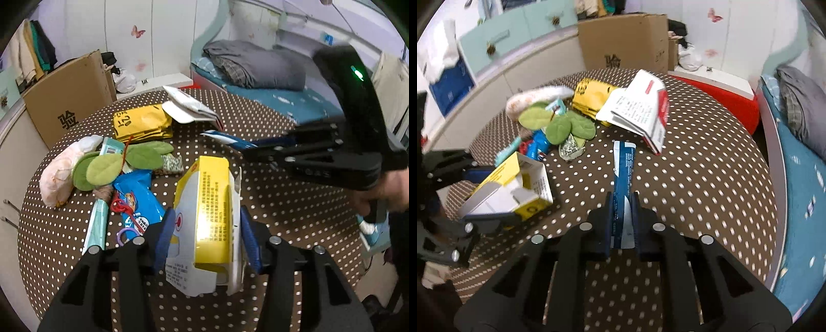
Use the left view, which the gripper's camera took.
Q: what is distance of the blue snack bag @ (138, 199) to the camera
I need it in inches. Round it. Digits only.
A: 6
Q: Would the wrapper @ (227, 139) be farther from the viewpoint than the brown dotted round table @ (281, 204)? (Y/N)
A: Y
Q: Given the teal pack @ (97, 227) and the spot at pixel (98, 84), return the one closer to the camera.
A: teal pack @ (97, 227)
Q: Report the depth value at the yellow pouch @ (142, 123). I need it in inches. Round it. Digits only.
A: 8
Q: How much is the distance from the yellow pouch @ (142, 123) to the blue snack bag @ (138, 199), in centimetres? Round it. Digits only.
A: 11
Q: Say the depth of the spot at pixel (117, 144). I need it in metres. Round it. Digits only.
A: 0.17
